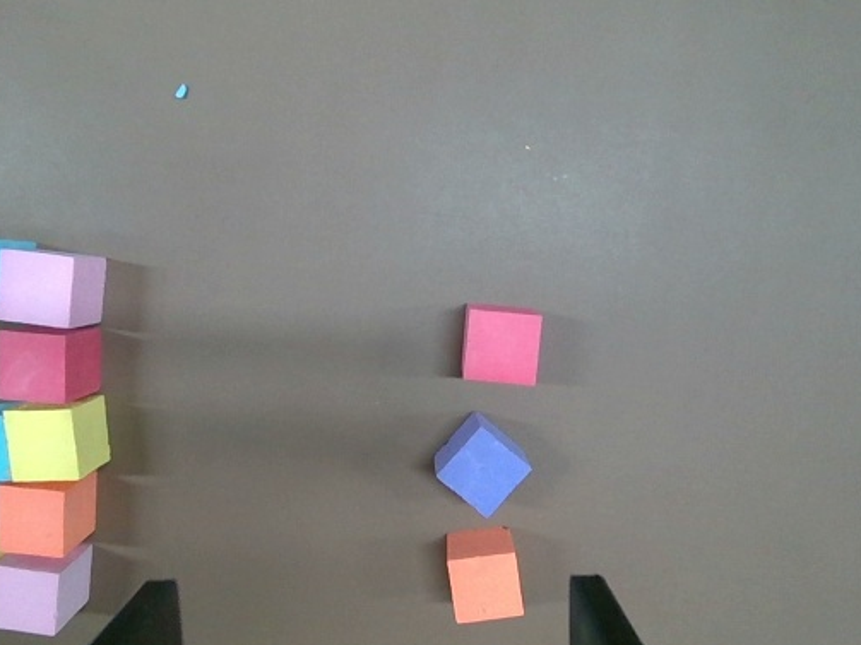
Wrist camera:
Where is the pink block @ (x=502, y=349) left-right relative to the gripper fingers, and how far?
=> Probably 3 inches right.
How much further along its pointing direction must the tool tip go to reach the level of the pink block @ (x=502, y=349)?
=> Close to 15 inches.
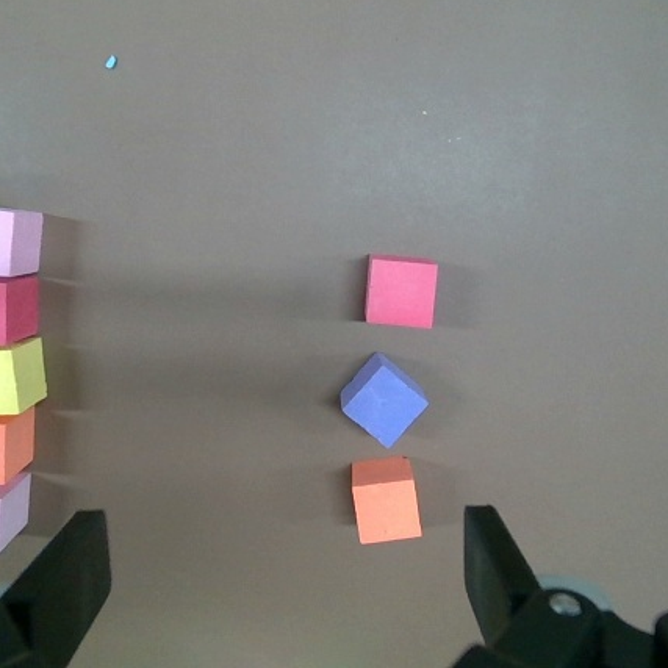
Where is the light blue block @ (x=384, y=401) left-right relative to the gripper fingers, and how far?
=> Probably 3 inches right.
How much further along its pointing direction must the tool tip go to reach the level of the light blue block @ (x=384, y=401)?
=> Close to 15 inches.
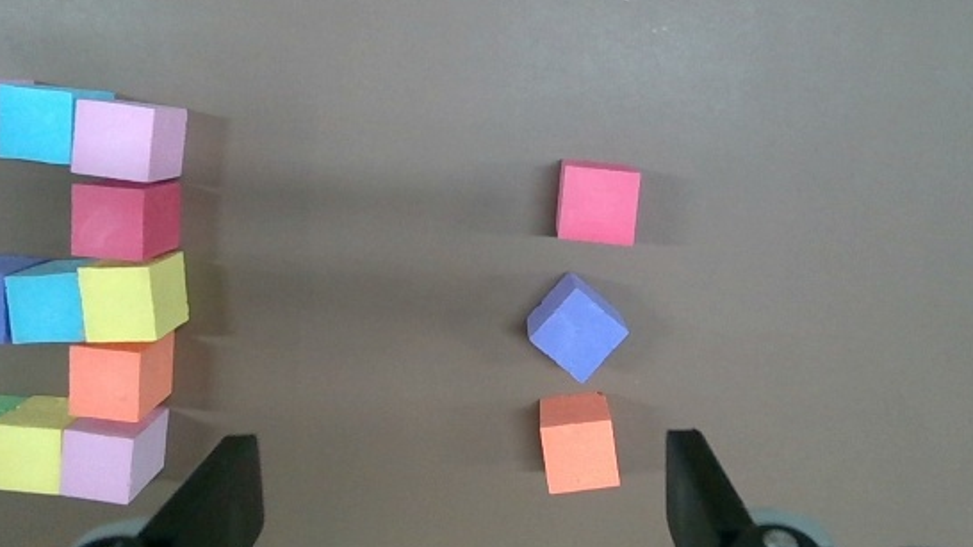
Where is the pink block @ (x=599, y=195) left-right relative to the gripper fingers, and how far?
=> Probably 3 inches right.
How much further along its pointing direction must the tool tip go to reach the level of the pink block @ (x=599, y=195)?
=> Close to 15 inches.
